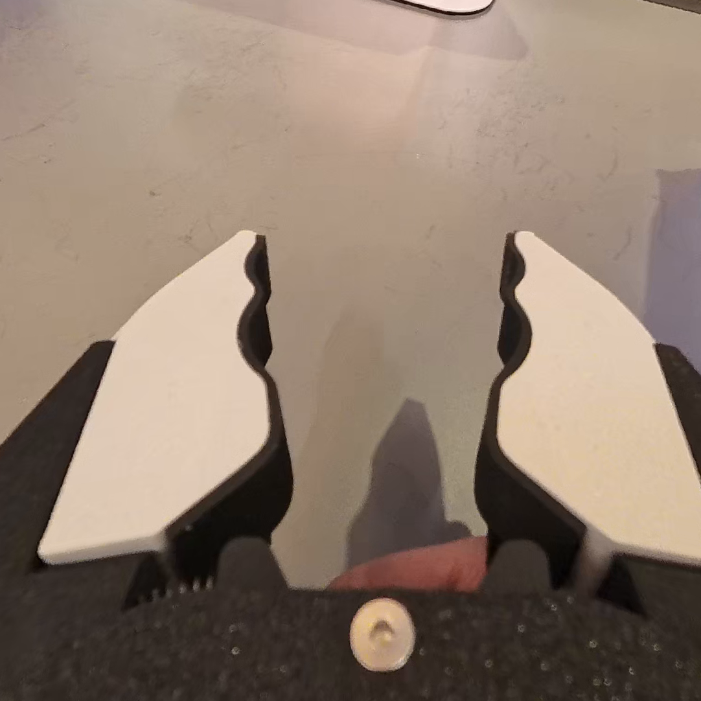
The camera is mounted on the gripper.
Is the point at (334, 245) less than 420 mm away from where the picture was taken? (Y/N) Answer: Y.
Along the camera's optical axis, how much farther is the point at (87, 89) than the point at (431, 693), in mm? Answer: 217 mm.
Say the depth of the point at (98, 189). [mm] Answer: 234 mm.
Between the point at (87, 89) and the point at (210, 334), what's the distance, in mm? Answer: 248 mm.
